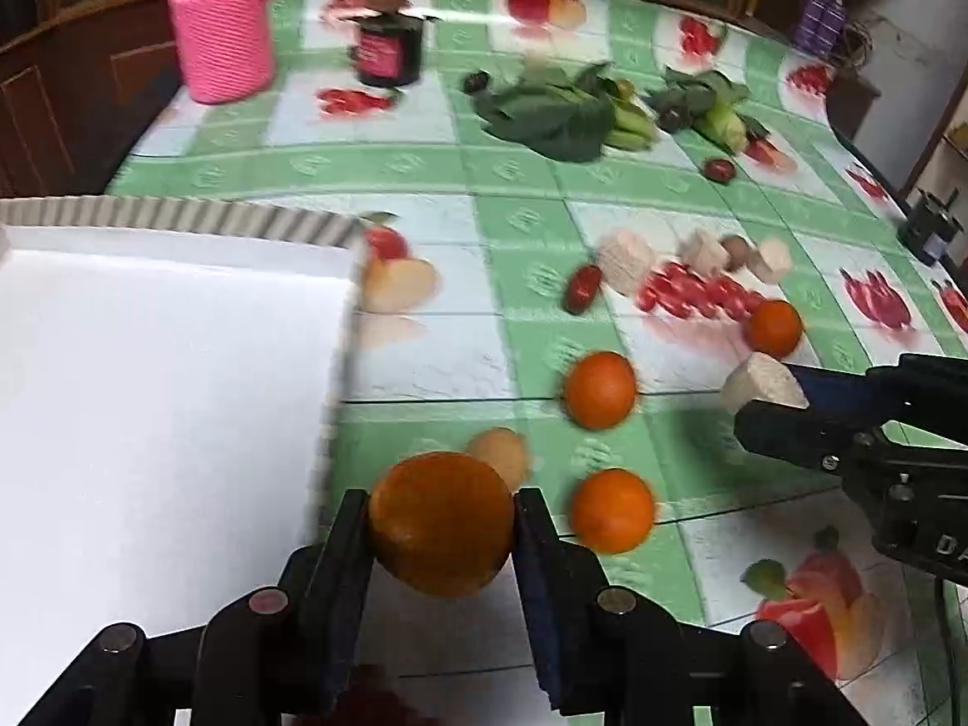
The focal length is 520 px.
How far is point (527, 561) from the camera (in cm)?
9.9
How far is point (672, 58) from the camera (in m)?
0.477
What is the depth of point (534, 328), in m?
0.237
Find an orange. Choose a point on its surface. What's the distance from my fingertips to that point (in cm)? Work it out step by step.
Where the fingertips would meet: pixel (440, 504), depth: about 13.1 cm
Orange: pixel (439, 525), depth: about 10.1 cm
Ahead = object depth - fingertip depth = 10.1 - 13.1 = -3.0 cm
Right of the fingertips: about 0.0 cm
Down from the fingertips: about -0.3 cm
Distance = sqrt(ahead^2 + right^2 + down^2) = sqrt((-3.0)^2 + 0.0^2 + (-0.3)^2) = 3.0 cm
